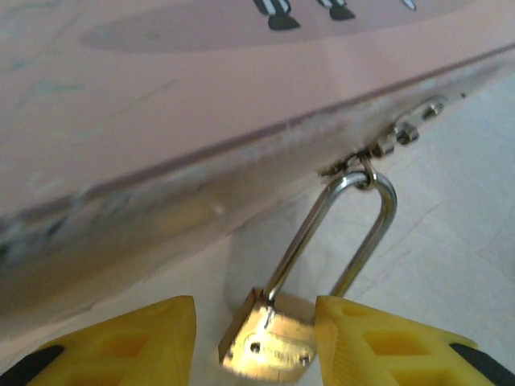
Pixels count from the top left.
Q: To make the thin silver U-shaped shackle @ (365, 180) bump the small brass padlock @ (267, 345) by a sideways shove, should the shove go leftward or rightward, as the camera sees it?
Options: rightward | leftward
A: leftward
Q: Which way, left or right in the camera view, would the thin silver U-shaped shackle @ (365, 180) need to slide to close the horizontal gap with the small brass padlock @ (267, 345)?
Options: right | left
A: left
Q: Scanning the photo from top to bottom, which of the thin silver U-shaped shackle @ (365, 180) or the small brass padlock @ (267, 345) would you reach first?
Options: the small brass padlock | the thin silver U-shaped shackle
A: the thin silver U-shaped shackle
